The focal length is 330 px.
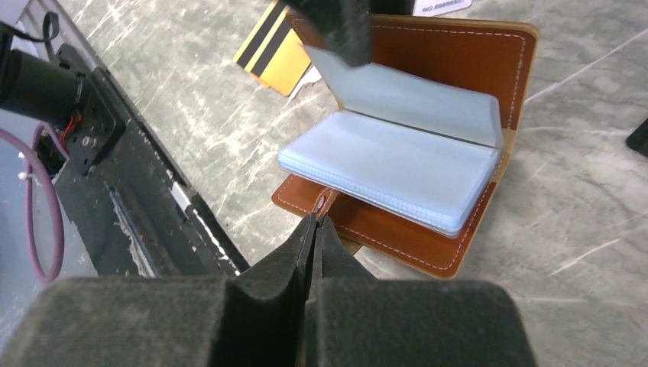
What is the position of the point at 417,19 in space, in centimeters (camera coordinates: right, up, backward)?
(3.2, 6.0, -12.1)

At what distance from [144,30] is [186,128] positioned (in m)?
0.154

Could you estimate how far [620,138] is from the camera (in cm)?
15.0

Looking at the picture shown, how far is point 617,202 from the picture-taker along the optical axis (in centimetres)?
14.6

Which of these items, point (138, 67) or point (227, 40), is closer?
point (227, 40)

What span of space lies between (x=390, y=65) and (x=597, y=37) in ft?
0.355

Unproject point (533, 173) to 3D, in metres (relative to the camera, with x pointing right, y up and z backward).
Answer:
(0.101, 0.004, -0.163)

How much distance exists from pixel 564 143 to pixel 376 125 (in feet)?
0.300

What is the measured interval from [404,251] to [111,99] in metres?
0.362

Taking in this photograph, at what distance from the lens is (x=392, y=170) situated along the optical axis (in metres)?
0.147

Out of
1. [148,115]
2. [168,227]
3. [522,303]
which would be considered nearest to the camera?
[522,303]

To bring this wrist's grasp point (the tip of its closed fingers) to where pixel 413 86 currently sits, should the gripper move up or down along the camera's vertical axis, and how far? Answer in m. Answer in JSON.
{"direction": "up", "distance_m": 0.060}

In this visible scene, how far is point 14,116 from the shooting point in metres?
0.453

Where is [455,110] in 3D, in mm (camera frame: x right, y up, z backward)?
(54, 31, -142)

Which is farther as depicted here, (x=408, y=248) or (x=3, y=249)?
(x=3, y=249)

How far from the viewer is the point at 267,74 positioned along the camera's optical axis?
257 millimetres

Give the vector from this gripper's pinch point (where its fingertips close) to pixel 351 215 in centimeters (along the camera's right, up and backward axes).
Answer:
(1.6, 0.3, -0.7)

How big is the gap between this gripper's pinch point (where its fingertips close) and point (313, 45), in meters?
0.082

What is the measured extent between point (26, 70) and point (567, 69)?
1.456 ft

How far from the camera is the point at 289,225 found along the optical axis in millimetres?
221

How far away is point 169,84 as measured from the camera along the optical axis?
31.5 centimetres

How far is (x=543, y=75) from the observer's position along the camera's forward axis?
169 mm

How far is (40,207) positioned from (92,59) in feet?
0.603

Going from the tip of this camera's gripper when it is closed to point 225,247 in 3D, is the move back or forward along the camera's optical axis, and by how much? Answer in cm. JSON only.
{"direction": "forward", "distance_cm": 9.3}

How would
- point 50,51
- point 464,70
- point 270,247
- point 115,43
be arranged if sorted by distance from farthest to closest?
point 50,51 → point 115,43 → point 270,247 → point 464,70

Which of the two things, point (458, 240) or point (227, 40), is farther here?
point (227, 40)

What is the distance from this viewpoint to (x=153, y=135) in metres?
0.314
